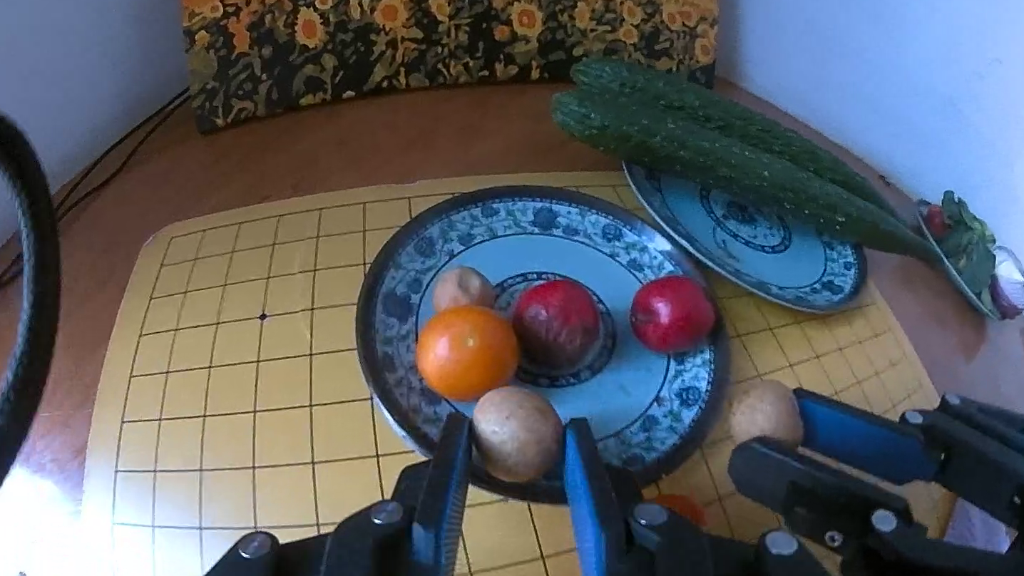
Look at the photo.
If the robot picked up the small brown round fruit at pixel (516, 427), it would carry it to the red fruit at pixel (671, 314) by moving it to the right in the frame.
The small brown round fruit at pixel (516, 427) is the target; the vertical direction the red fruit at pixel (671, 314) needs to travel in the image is down.
